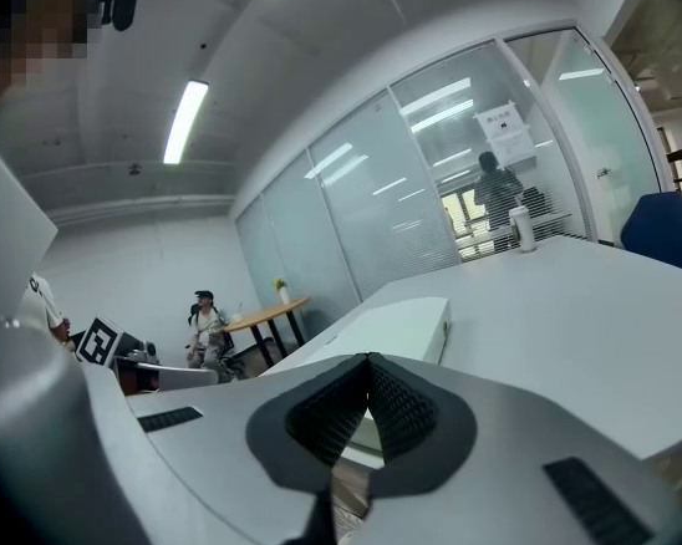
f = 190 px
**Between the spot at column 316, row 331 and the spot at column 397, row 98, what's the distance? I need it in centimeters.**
278.9 centimeters.

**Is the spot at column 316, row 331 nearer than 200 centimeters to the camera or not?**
No.

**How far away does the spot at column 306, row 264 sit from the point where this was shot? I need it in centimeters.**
232.2 centimeters.

